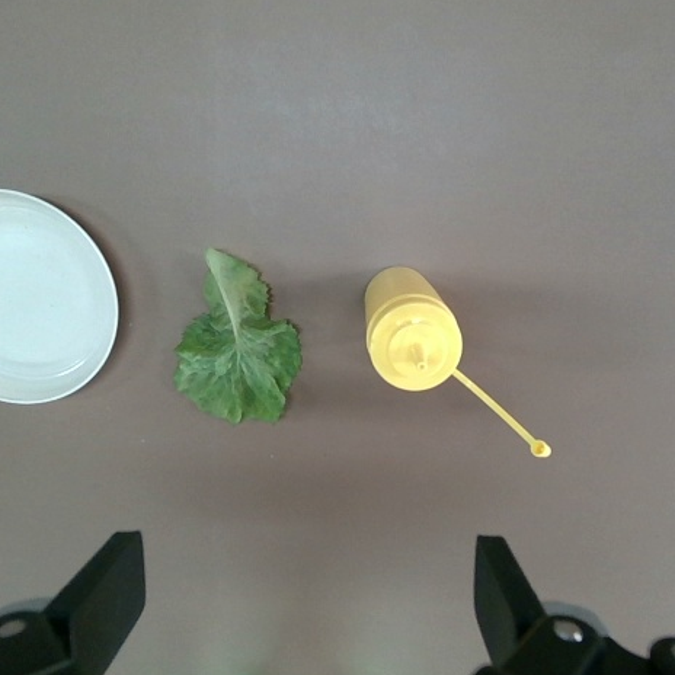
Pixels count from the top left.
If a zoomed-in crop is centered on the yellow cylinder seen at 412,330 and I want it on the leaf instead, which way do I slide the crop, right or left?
left
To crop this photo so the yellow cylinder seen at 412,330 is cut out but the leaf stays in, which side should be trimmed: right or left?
right
